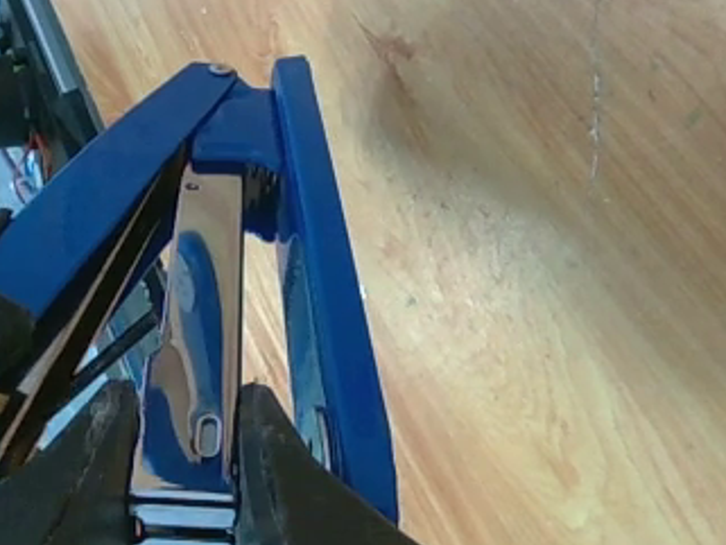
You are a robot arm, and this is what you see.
| depth of the surface at column 295, row 136 | 19.8cm |
| nearest pick (the surface at column 487, row 5, the surface at column 89, row 509) | the surface at column 89, row 509 |
| the surface at column 507, row 120 observed depth | 19.9cm |
| the surface at column 629, row 170 camera range | 17.3cm |
| viewer distance to the surface at column 546, row 179 | 19.2cm |
